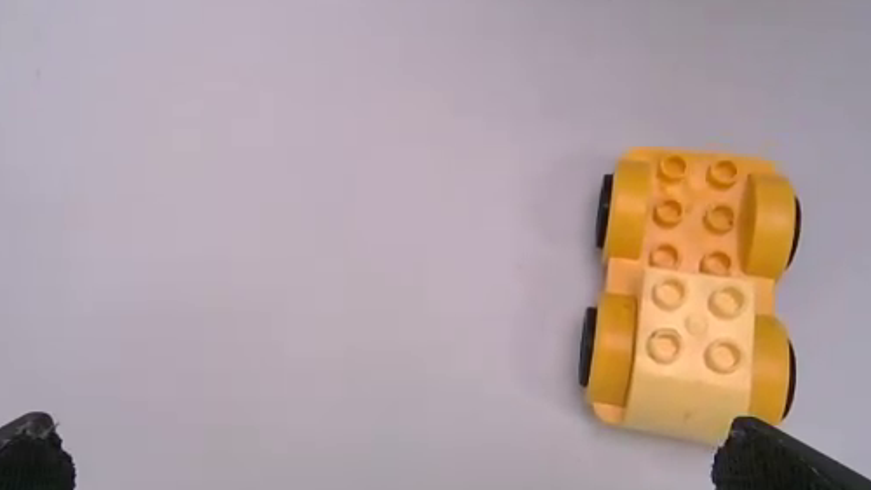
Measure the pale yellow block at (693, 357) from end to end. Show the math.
Actual size ≈ 4.9 cm
Edges: (682, 436), (705, 276)
Size in the image = √((705 - 682)² + (436 - 276)²) = 162 px
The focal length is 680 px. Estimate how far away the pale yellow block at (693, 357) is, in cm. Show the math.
Distance = focal length × actual size / size in the image = 680 × 4.9 / 162 = 20.6 cm
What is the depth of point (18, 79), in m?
0.344
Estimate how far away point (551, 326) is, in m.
0.245
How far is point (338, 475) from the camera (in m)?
0.246
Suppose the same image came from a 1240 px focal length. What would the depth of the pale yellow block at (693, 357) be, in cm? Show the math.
Distance = focal length × actual size / size in the image = 1240 × 4.9 / 162 = 37.5 cm
